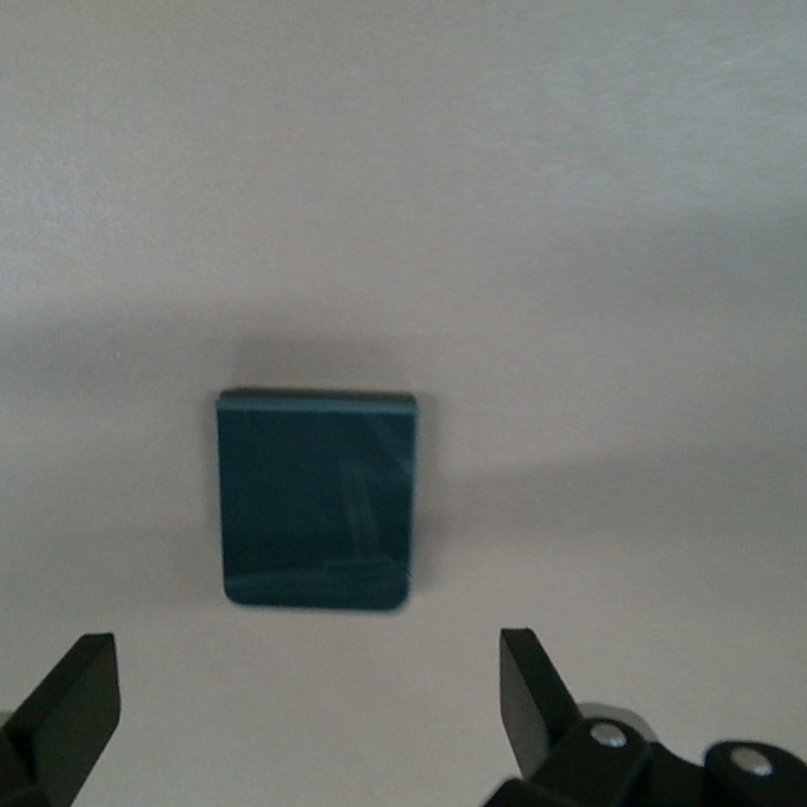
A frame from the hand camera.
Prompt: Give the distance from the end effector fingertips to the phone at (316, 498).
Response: 72 millimeters

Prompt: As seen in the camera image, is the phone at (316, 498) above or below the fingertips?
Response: above

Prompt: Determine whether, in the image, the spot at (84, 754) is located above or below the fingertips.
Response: below

